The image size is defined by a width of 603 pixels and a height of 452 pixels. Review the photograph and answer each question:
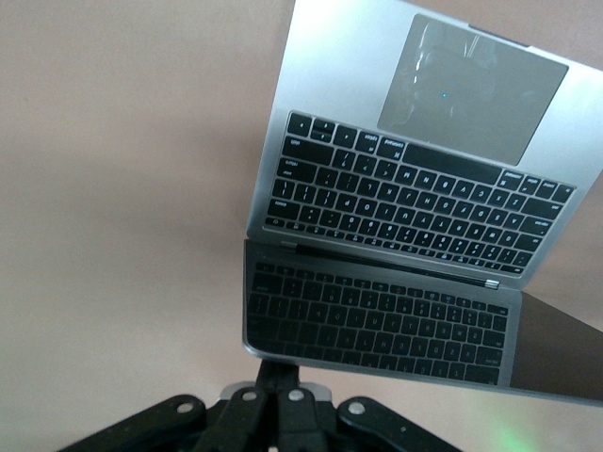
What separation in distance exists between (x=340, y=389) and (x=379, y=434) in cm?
37.0

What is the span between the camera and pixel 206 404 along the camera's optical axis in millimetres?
430

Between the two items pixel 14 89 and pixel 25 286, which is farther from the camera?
pixel 25 286

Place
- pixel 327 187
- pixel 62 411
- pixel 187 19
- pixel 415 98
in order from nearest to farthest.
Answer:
pixel 187 19
pixel 415 98
pixel 327 187
pixel 62 411

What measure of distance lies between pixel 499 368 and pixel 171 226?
271mm

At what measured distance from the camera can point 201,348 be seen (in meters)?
0.391

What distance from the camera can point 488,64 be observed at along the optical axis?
279 mm

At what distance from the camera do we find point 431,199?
32.7 centimetres

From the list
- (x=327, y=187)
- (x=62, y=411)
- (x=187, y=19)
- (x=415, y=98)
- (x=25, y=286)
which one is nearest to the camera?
(x=187, y=19)

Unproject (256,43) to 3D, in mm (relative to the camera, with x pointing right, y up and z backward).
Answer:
(-35, 135, -263)

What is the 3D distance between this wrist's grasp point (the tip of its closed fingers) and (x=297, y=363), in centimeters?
1.6

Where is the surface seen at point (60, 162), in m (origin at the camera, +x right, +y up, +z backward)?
(-0.195, 0.054, -0.290)

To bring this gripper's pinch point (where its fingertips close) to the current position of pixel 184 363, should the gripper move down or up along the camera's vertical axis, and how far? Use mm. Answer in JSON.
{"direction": "down", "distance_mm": 84}

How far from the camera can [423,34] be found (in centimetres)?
26.5

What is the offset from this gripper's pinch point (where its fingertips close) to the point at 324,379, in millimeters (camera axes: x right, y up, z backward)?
(34, -113, -264)

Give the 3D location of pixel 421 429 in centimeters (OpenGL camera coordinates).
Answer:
(3.2, -5.5, -10.0)

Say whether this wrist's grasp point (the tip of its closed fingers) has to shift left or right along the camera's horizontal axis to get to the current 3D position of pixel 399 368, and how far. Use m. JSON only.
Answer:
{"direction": "right", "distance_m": 0.058}

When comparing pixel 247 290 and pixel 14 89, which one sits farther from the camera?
pixel 14 89

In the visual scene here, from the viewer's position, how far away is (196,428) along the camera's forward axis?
0.106m

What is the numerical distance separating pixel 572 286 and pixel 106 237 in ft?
1.567

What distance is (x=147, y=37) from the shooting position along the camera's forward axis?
0.256 metres

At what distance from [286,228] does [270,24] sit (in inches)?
6.34

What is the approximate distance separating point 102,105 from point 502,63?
308 mm

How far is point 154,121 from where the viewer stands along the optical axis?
0.282 meters

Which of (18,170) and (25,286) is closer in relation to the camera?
(18,170)

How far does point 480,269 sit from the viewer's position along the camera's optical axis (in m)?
0.371

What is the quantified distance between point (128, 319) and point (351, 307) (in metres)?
0.255
